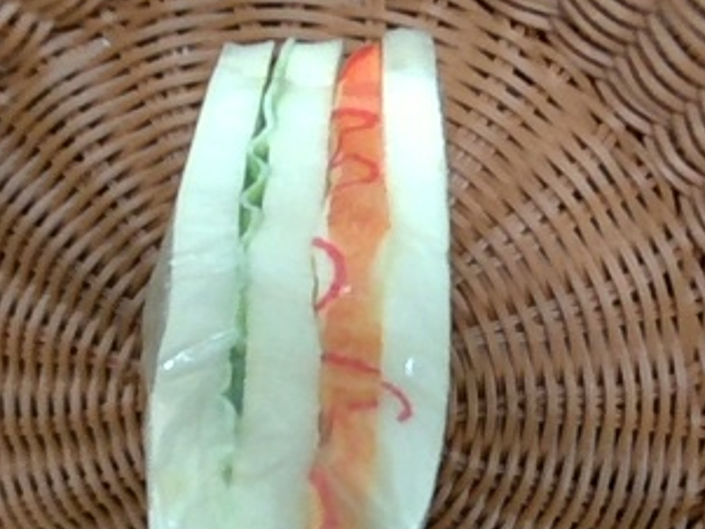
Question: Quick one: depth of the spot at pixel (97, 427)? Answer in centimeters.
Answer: 24.6 centimeters.

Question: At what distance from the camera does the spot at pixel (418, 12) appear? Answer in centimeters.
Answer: 22.8 centimeters.

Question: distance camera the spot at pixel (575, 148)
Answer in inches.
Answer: 8.9 inches.

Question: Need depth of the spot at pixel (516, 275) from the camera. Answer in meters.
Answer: 0.230 meters.

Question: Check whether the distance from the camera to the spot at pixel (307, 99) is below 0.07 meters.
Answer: No.

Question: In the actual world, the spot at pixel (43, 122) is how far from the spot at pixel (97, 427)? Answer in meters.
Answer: 0.082 meters.

